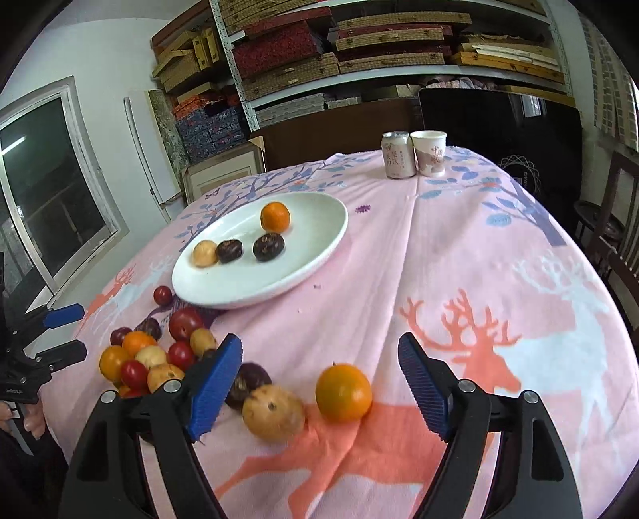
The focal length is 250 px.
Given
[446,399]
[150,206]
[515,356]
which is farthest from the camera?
[150,206]

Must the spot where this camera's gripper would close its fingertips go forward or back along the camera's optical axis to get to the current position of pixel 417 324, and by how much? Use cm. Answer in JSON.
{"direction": "forward", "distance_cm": 5.8}

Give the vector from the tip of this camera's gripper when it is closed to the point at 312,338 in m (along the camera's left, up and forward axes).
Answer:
(0.009, -0.021, 0.079)

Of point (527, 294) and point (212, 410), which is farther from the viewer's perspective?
point (527, 294)

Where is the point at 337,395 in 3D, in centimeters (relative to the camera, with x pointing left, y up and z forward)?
(-1.0, -7.5, 13.6)

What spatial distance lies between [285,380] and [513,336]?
18.7 cm

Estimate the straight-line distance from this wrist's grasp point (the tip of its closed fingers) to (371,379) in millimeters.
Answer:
62

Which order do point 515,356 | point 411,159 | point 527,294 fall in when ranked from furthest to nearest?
point 411,159, point 527,294, point 515,356

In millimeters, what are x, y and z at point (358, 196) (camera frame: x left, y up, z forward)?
(-67, 135, 423)

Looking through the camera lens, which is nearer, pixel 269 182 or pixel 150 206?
pixel 269 182

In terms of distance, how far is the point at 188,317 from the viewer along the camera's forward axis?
22.5 cm

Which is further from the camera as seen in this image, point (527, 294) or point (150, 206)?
point (150, 206)

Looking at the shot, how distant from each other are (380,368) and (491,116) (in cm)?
123.3

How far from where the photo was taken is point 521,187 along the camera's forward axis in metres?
0.295

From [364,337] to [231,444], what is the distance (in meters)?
0.136

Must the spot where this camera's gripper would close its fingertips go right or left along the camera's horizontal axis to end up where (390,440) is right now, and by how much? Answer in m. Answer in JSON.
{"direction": "right", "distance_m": 0.041}

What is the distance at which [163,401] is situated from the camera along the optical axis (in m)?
0.060

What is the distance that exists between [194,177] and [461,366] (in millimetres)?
1707

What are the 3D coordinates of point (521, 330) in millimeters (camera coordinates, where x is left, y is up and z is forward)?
(-163, -47, 147)

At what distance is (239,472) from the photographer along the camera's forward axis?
0.120 m

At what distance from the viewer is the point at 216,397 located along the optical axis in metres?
0.080

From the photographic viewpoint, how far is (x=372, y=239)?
11.96 inches

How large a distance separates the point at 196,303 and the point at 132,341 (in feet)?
0.301

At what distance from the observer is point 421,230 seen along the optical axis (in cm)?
28.7

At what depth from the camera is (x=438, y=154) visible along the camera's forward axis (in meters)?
0.386

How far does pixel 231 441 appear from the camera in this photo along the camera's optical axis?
0.141 m

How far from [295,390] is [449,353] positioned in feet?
0.388
